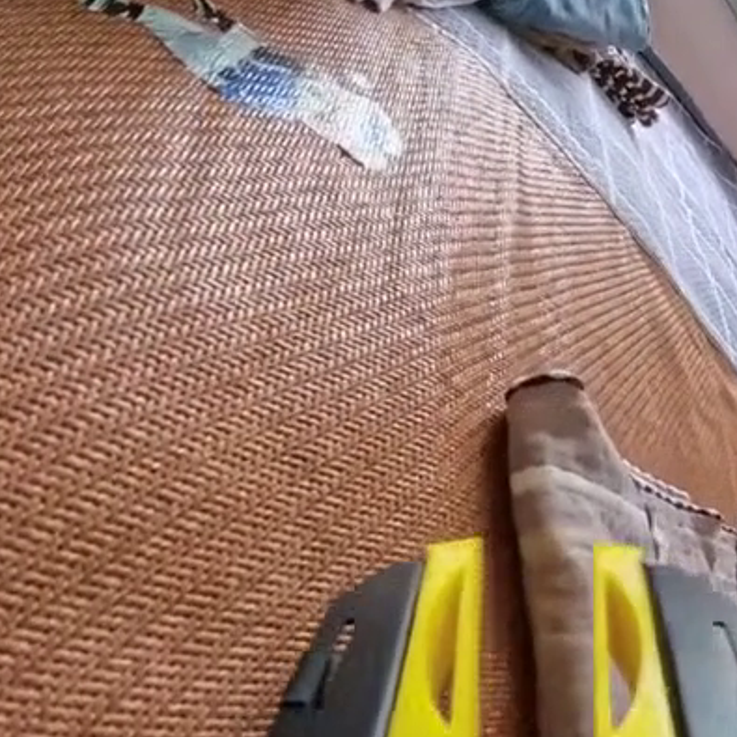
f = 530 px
(1) Estimate the camera's range to the point at (241, 510). Reply in plain English.
Solution: Roughly 8.7 inches from the viewpoint.
(2) What's the depth to the point at (191, 217)? Reply in plain English.
Solution: About 11.0 inches.
(3) What's the range from the camera to the point at (403, 237)? Reply in plain English.
Solution: 15.2 inches, roughly.
